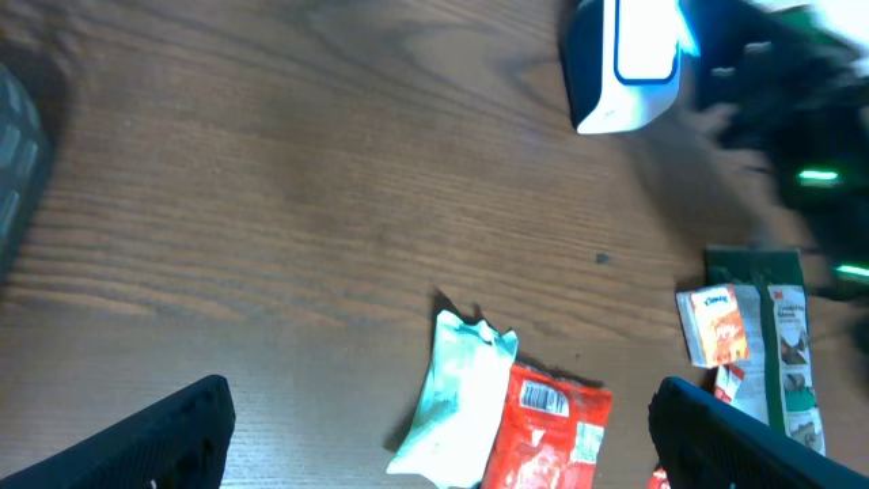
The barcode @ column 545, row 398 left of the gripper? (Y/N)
N
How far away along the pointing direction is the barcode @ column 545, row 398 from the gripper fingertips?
~202 millimetres
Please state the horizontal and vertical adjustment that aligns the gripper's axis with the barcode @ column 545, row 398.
right 90 millimetres and down 204 millimetres
